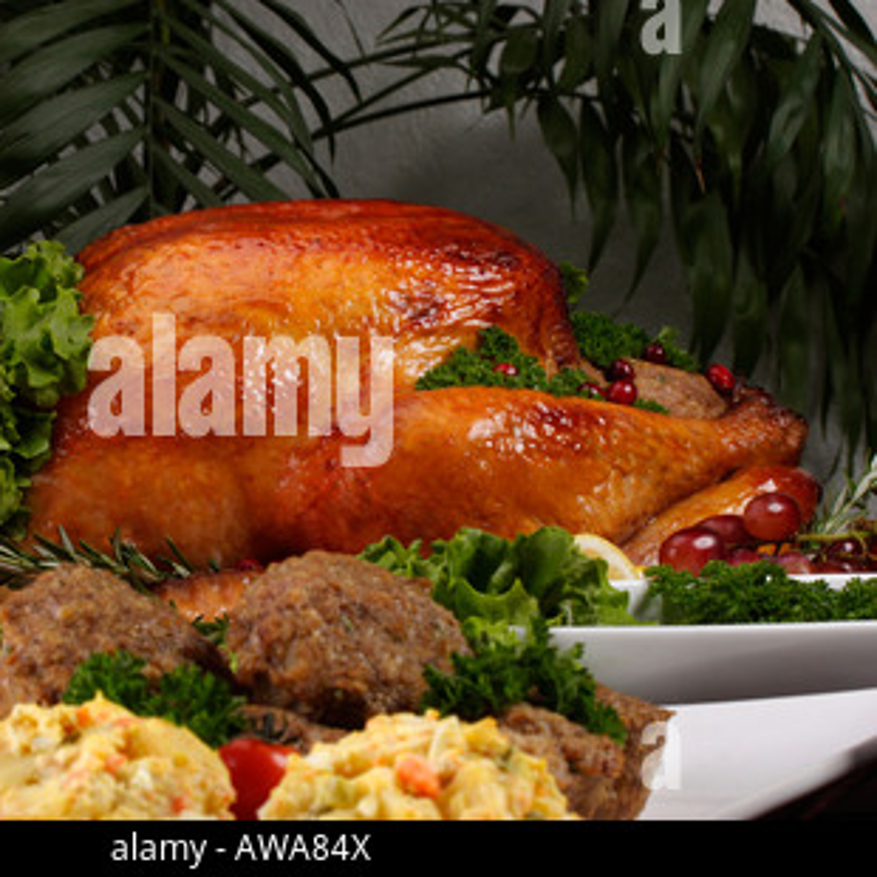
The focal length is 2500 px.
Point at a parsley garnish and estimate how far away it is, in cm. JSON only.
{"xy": [507, 372], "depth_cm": 126.4}
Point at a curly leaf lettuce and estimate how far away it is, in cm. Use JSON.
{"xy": [510, 578], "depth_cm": 90.9}
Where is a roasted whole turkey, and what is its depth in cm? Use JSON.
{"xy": [414, 439], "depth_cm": 121.3}
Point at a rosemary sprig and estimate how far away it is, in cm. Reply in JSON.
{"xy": [38, 558], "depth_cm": 119.3}
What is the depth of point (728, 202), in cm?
162.3
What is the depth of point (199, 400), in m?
1.237
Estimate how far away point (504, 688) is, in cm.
72.9
